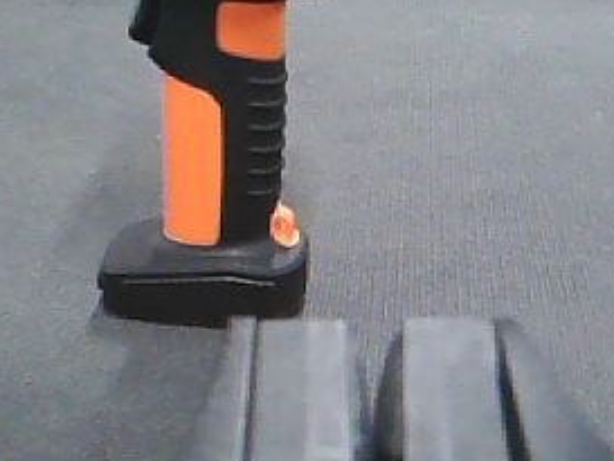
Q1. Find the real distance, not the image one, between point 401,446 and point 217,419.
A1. 0.016 meters

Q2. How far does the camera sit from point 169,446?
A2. 0.364 meters

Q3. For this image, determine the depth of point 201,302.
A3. 0.419 meters

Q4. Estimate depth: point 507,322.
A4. 0.105 meters

